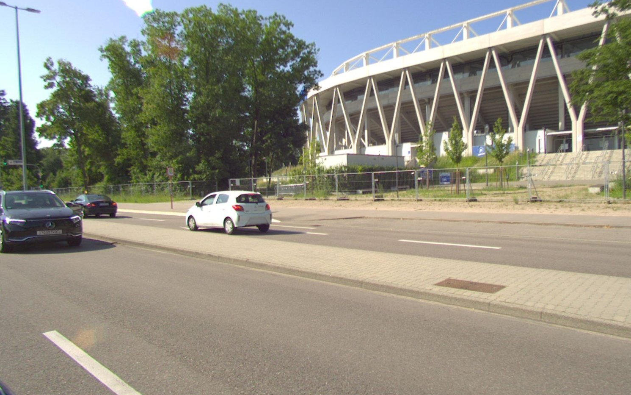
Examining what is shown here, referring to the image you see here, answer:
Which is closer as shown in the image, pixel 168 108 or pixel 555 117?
pixel 168 108

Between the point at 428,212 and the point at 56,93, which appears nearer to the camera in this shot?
the point at 428,212

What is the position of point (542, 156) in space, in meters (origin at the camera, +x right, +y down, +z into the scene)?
(31.49, -5.52, 56.80)

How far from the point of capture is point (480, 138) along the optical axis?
67643 millimetres

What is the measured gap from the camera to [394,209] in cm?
2334

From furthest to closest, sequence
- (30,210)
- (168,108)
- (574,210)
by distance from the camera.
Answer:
(168,108)
(574,210)
(30,210)

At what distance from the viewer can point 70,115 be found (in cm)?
6337

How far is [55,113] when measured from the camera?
206ft

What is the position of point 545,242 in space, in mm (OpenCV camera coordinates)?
(6425, 1217, 11483)

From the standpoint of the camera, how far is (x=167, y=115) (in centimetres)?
5195

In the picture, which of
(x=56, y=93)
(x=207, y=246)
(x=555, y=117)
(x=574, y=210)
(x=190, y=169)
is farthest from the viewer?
(x=555, y=117)

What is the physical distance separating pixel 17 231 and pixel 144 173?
1850 inches

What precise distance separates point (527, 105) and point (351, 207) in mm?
47772

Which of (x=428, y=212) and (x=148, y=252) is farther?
(x=428, y=212)

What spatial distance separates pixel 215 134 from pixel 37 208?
38.6 meters

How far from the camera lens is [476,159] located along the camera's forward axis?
63.8 meters

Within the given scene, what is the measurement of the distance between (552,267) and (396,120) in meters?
73.2

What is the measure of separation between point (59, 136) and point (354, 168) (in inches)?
1736

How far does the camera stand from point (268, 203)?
14271 mm

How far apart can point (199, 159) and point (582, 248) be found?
166 ft

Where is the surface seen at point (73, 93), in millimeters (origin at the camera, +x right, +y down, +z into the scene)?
(-34477, -14425, 62163)

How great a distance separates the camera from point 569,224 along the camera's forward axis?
45.9 feet

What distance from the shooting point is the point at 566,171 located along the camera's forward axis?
49038 millimetres
